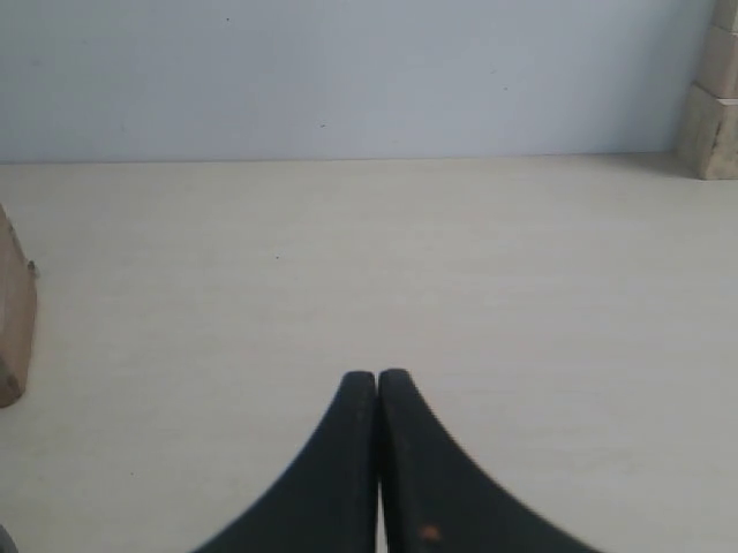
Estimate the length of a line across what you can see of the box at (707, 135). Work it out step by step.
Physical size ≈ 8.7 cm
Endpoints: (707, 91), (707, 179)
Size in the image = 179 − 91 = 88 px
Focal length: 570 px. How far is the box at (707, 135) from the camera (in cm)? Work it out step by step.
Distance = focal length × physical size ÷ size in the image = 570 × 8.7 ÷ 88 = 56.4 cm
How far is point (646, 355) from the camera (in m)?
0.385
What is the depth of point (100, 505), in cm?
31.1
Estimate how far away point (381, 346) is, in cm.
40.5
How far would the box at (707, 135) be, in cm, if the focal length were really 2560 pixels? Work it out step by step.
Distance = focal length × physical size ÷ size in the image = 2560 × 8.7 ÷ 88 = 253.1 cm
